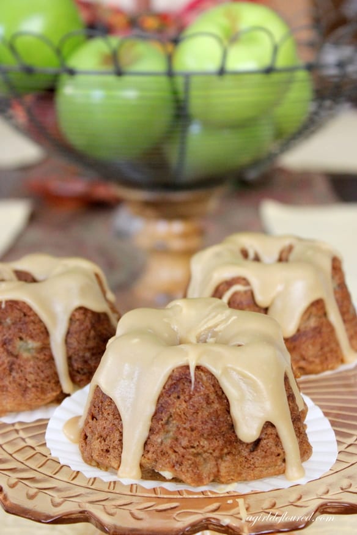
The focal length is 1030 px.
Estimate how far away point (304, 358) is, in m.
0.496
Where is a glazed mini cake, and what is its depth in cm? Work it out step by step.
Location: (195, 398)
Opposite edges: (88, 397), (301, 398)
Apparent size = sqrt((301 - 88)^2 + (398 - 397)^2) = 213 px
Actual size: about 8.5 cm
Depth = focal length * actual size / apparent size = 1030 * 8.5 / 213 = 41.1 cm
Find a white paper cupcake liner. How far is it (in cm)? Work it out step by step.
Location: (278, 482)
Opposite edges: (48, 445), (334, 460)
Apparent size = sqrt((334 - 48)^2 + (460 - 445)^2) = 286 px
Actual size: about 11.7 cm
Depth = focal length * actual size / apparent size = 1030 * 11.7 / 286 = 42.1 cm
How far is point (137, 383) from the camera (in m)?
0.413
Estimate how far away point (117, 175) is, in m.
0.685
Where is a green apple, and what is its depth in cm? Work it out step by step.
Location: (116, 98)
Opposite edges: (90, 155), (142, 39)
Apparent size = sqrt((142 - 90)^2 + (155 - 39)^2) = 127 px
Actual size: about 7.7 cm
Depth = focal length * actual size / apparent size = 1030 * 7.7 / 127 = 62.4 cm
